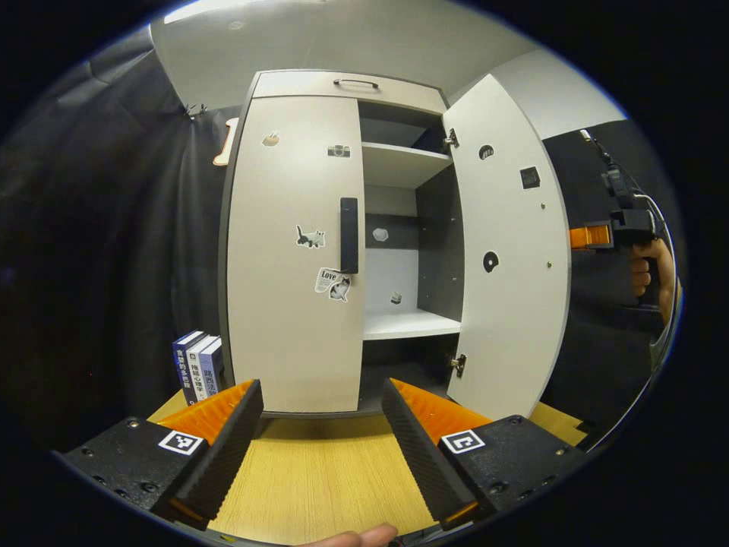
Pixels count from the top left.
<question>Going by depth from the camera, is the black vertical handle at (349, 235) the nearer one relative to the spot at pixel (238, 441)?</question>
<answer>Nope</answer>
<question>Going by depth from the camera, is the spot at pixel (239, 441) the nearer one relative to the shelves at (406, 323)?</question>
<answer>Yep</answer>
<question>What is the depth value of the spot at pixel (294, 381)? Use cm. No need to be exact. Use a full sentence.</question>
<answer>The spot at pixel (294, 381) has a depth from the camera of 40 centimeters.</answer>
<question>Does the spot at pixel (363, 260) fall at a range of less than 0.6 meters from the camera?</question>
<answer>Yep</answer>
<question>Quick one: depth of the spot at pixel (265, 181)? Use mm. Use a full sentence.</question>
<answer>The distance between the lens and the spot at pixel (265, 181) is 378 millimeters.</answer>
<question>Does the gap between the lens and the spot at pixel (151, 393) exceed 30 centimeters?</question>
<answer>Yep</answer>
